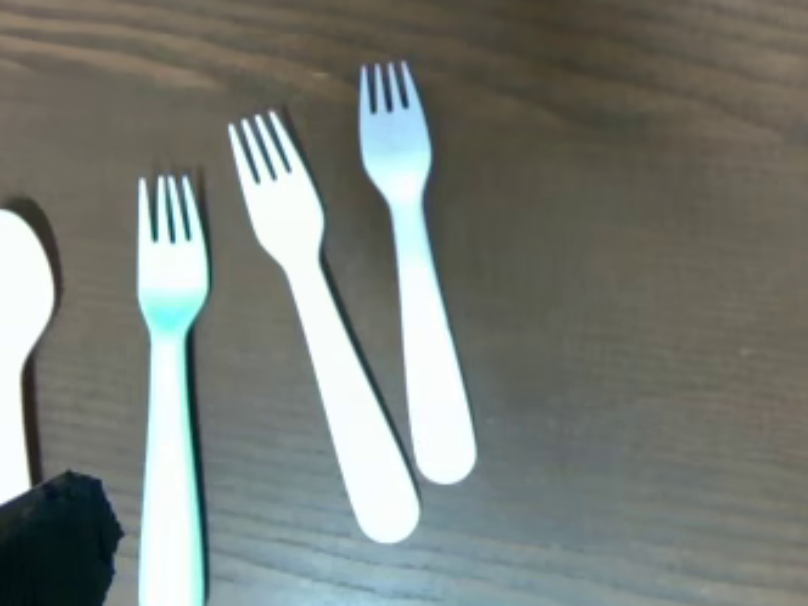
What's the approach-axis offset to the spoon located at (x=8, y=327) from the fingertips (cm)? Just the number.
17.0

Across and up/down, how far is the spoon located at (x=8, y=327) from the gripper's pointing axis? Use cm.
left by 16.9, then down by 8.2

